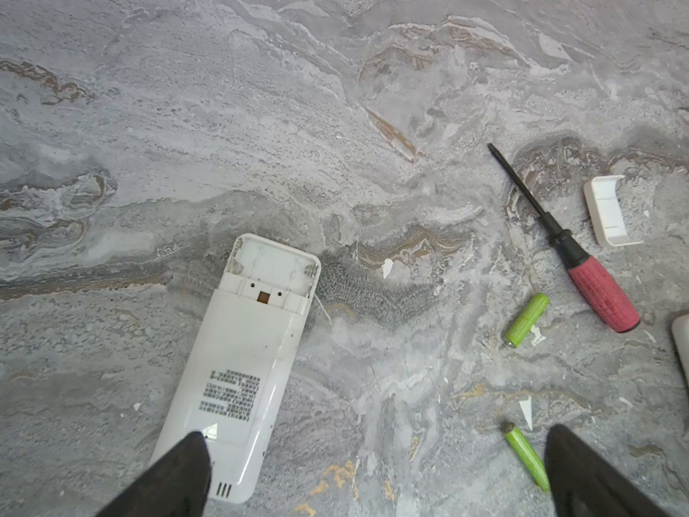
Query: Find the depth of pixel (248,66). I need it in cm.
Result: 24.5 cm
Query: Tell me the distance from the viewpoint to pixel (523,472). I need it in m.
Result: 0.213 m
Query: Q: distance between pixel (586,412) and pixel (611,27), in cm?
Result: 33.9 cm
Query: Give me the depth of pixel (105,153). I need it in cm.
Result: 22.0 cm
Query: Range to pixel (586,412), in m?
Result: 0.227 m
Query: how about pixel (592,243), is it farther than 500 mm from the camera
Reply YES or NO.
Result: NO
